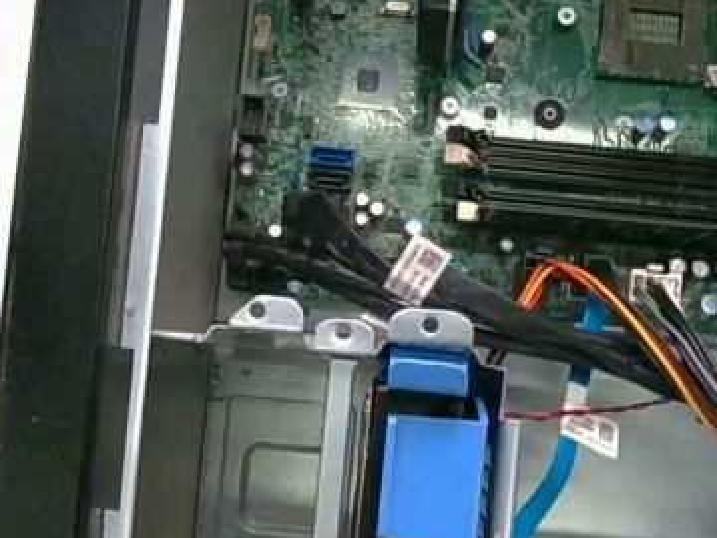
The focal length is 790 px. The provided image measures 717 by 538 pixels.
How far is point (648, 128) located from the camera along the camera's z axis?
0.996 feet

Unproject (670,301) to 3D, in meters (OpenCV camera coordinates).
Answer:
(0.106, 0.011, 0.264)

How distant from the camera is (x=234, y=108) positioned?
31.0cm

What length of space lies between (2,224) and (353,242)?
17.4 centimetres

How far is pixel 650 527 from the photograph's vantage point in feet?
1.011

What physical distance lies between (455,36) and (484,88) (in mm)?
26

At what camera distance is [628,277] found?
289 millimetres

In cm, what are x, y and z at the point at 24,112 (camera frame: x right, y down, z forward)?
(-6.4, -3.0, 15.7)

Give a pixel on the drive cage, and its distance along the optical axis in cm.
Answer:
(269, 491), 31.6 cm

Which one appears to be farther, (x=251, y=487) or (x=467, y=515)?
(x=251, y=487)

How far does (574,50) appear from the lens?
1.031ft

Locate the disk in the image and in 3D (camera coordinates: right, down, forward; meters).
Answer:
[431,471], at (0.015, 0.042, 0.161)

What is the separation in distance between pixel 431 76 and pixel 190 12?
0.524ft

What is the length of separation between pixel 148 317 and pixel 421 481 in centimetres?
6.4

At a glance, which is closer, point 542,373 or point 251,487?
point 542,373

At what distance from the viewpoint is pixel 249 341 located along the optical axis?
179 millimetres

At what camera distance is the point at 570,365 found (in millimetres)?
258

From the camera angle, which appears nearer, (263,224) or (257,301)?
(257,301)

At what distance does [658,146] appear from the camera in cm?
30.7
